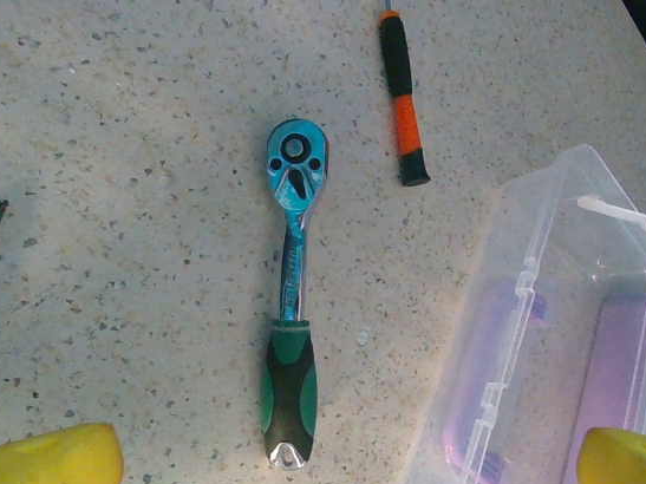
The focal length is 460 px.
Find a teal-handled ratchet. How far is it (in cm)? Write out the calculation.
Location: (291, 295)
Edge pixels: (289, 470), (298, 118)
Span in pixels = √((298 − 289)² + (470 − 118)²) = 352 px
True span ≈ 15.2 cm
Depth = focal length × true span ÷ span in pixels = 460 × 15.2 ÷ 352 = 19.9 cm
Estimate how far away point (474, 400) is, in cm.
23.2
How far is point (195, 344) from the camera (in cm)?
18.8
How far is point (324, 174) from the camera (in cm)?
20.2
